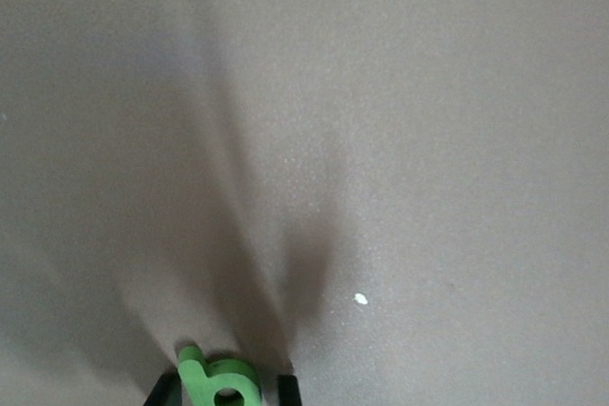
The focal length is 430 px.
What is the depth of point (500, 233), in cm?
13.8
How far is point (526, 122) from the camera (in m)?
0.125
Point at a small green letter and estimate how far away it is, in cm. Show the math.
Position in the image: (222, 387)
Edges: (190, 397), (253, 368)
Span in pixels = √((253 − 190)² + (397 − 368)²) = 69 px
Actual span ≈ 2.4 cm
Depth = focal length × actual span ÷ span in pixels = 430 × 2.4 ÷ 69 = 15.0 cm
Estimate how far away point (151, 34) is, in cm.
11.1
